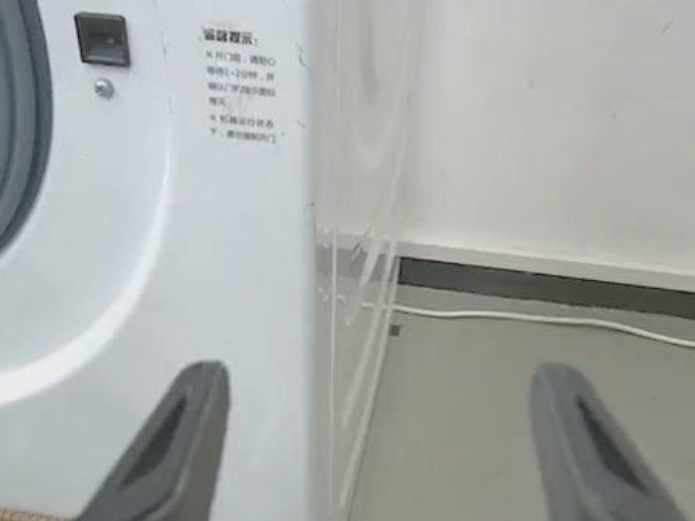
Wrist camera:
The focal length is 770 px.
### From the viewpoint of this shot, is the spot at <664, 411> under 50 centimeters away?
no

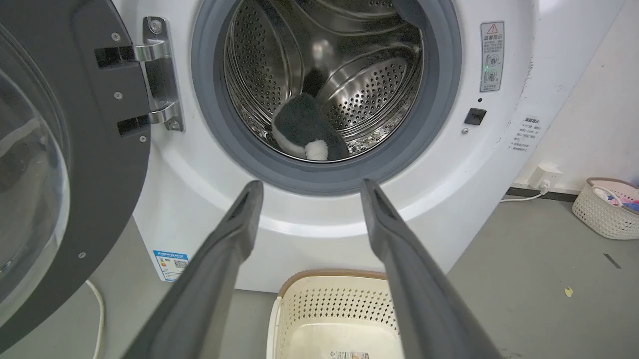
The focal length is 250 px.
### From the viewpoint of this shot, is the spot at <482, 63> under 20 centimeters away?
no

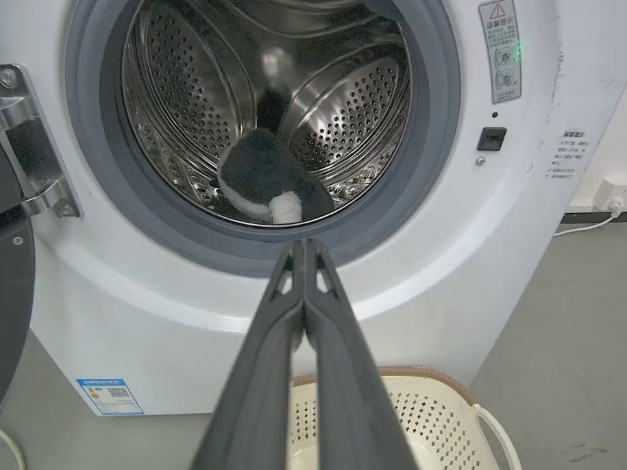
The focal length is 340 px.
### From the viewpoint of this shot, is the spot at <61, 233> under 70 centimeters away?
yes

